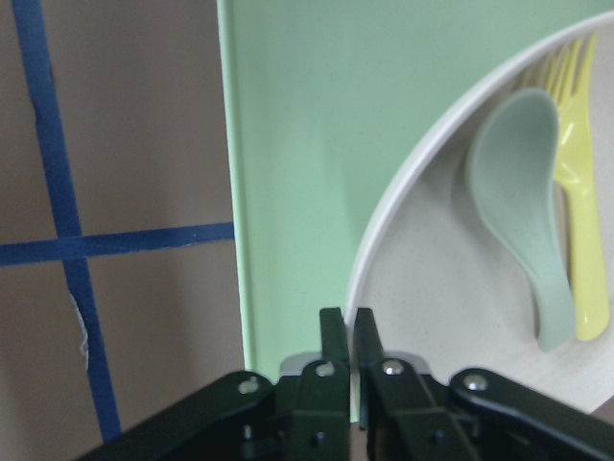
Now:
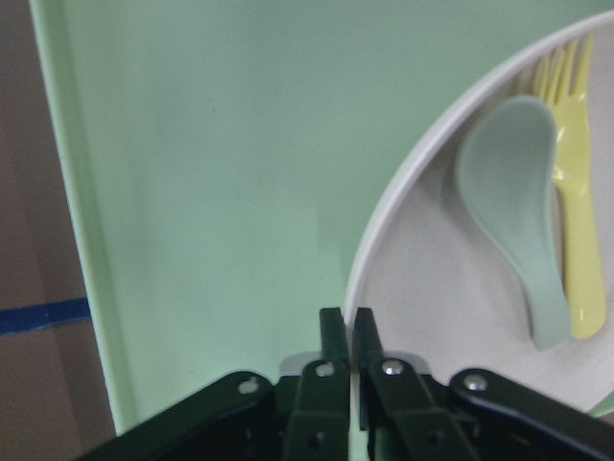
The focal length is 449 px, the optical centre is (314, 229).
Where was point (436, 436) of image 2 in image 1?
on the gripper
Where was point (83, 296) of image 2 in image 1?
[223, 221]
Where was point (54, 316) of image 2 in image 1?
[200, 236]
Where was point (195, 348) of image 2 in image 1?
[302, 269]
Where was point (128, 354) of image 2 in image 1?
[252, 270]
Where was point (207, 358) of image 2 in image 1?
[310, 279]
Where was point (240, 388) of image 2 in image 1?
on the gripper
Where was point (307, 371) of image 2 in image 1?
on the gripper
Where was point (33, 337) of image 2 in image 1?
[183, 252]
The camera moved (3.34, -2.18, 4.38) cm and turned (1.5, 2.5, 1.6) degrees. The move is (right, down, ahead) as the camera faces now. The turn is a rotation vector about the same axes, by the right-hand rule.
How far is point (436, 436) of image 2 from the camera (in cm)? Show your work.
Match in image 1: it moves with the camera, so can't triangulate
Estimated depth ≈ 8.1 cm
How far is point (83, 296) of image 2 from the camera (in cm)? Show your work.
Match in image 1: (223, 221)
Lens distortion: small
Corrected for the turn = (223, 221) rotated by (-1.5, -2.5, -1.6) degrees = (202, 236)
Shift in x = 202 - 83 = 119 px
Pixels from centre = 202 - 314 = -112 px
Depth = (focal length · move right - pixels from centre · move ahead) / shift = (449 · 3.34 - (-112) · 4.38) / 119 = (1499.66 - (-490.56)) / 119 = 1990.22 / 119 = 16.7 cm
